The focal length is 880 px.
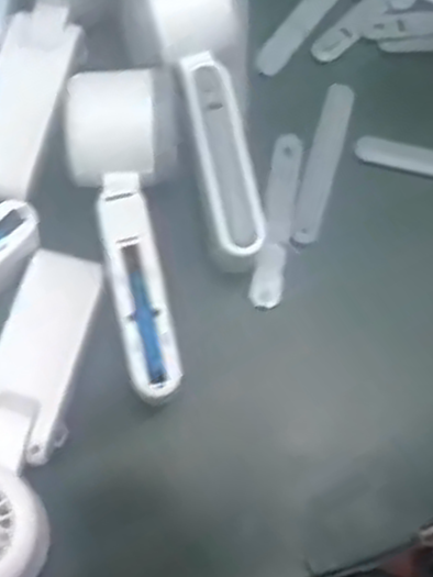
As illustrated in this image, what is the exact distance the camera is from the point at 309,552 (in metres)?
0.426

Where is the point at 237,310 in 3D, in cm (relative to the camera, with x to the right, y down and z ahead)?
(1.0, 1.1, 45.8)

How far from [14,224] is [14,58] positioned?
0.100 metres

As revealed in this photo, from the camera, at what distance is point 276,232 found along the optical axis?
0.464 m

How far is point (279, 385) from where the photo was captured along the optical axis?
44.9cm

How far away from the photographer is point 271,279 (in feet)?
1.505

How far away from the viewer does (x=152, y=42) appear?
0.442 meters

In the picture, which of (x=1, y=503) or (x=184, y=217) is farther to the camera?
(x=184, y=217)

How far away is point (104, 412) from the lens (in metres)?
0.444

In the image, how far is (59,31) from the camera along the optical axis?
45.7 centimetres

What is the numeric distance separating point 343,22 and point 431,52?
0.168 feet

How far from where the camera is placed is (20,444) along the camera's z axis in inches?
15.43

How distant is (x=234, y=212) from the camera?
0.428 m

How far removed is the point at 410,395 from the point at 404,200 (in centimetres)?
10.2

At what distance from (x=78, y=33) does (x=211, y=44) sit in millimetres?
72

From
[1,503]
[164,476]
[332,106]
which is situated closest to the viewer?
[1,503]

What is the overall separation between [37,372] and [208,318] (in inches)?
3.82

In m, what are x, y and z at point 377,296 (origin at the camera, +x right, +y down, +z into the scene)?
(0.081, 0.003, 0.461)

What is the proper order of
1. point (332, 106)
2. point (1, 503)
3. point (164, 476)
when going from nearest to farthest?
point (1, 503) < point (164, 476) < point (332, 106)

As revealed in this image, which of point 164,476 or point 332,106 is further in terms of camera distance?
point 332,106

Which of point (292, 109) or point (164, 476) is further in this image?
point (292, 109)

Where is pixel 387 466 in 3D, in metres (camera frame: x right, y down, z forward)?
(0.080, 0.084, 0.437)

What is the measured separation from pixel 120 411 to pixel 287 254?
118mm
